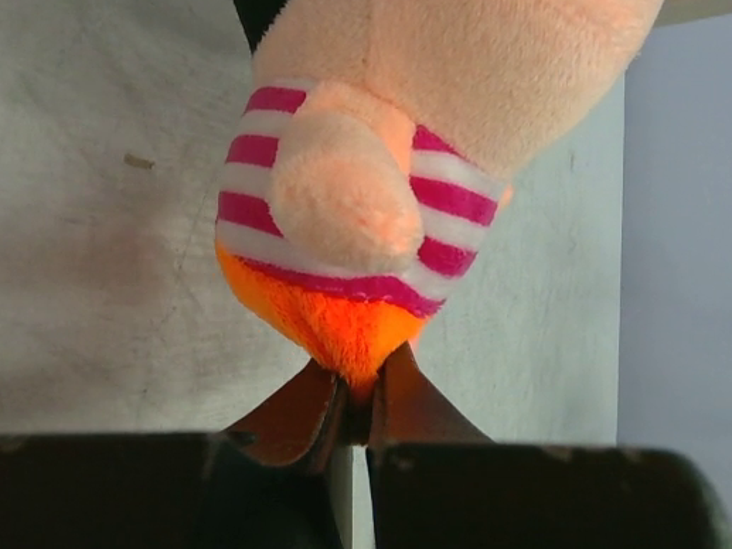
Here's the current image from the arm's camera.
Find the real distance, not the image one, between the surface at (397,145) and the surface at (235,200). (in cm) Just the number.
3.3

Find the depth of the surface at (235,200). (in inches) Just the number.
4.3

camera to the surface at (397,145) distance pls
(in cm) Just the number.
10.3

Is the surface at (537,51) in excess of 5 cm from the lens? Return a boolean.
True

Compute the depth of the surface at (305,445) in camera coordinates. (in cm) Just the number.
7.1

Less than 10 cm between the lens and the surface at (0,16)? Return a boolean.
False

